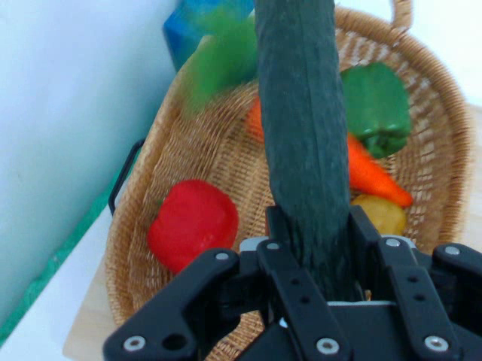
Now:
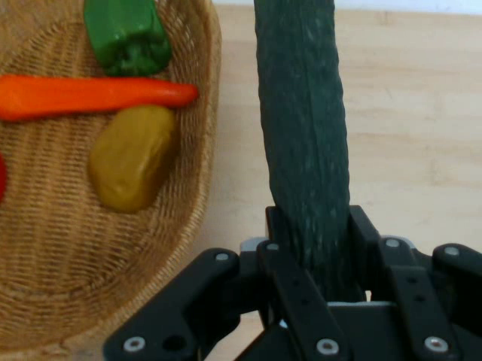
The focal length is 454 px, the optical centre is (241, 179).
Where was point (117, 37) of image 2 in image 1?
[368, 130]
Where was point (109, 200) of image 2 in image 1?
hidden
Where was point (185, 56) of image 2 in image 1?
[412, 149]
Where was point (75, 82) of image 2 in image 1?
hidden
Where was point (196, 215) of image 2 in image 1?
hidden
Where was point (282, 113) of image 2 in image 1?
moved
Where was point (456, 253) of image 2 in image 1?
on the gripper
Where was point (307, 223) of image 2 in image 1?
moved
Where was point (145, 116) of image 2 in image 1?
[387, 216]
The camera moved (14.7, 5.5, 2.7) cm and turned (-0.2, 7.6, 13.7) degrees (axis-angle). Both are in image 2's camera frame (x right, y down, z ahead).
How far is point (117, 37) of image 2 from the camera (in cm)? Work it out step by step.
In image 1: (368, 130)
Lens distortion: small
Corrected for the turn = (368, 130) rotated by (0.2, -7.6, -13.7) degrees = (291, 109)
Parallax in x = 291 − 117 = 174 px
Pixels from centre = 291 − 241 = 50 px
Depth = (focal length × move right − pixels from centre × move ahead) / parallax = (454 × 14.7 − 50 × 2.7) / 174 = (6673.8 − 135) / 174 = 6538.8 / 174 = 37.6 cm
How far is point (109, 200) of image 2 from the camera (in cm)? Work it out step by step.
In image 1: hidden, so can't triangulate
Depth ≈ 34.9 cm
